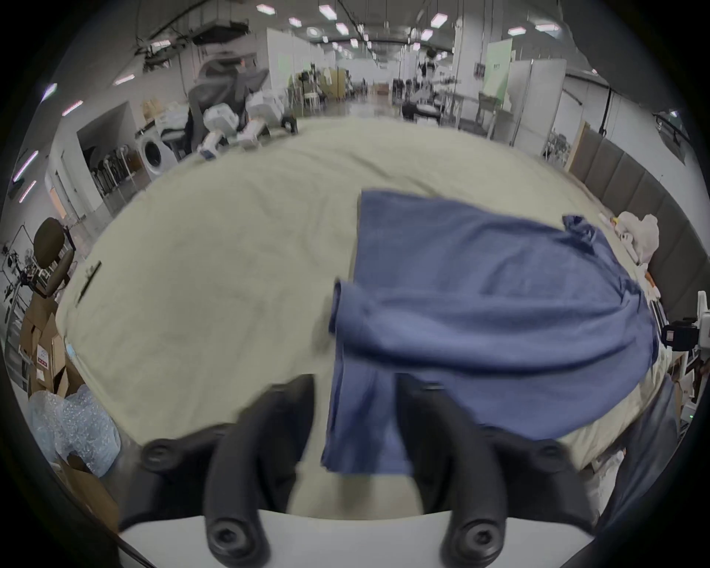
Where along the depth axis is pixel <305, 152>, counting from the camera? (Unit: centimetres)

42.1 centimetres

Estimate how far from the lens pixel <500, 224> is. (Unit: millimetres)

248 millimetres

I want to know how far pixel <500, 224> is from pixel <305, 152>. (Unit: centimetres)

43.2 centimetres

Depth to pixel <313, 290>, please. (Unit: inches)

7.3 inches

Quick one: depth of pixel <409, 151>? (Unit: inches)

17.3 inches

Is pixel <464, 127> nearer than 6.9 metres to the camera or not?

yep

